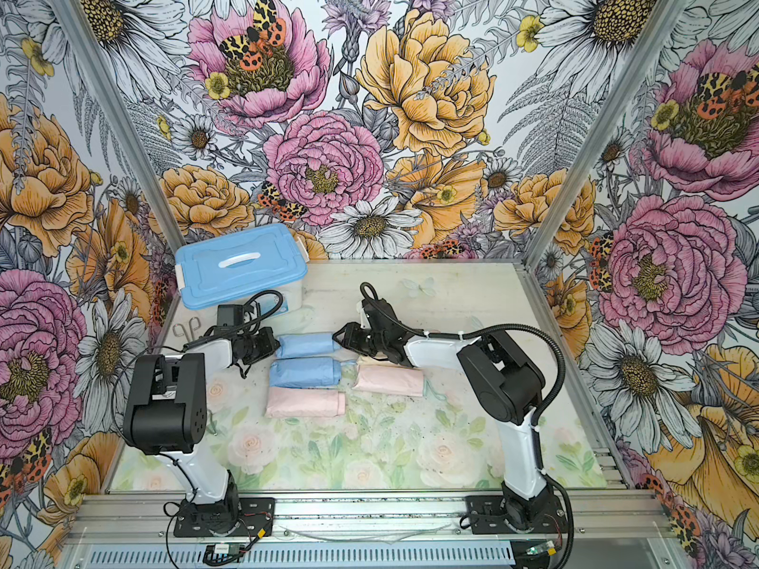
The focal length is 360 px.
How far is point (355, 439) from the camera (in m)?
0.865
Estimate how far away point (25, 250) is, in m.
0.640
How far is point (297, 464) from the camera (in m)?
0.829
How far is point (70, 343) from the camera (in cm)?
74.6
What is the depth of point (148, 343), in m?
1.039
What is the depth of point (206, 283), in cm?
94.1
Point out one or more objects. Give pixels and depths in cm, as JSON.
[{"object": "metal wire tongs", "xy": [193, 317], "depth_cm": 107.9}]
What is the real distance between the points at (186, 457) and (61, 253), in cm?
50.0
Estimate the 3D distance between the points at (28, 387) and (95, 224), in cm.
36.8
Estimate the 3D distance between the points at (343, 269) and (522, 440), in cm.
78.1
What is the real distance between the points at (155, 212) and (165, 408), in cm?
77.1
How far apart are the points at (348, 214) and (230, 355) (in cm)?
61.2
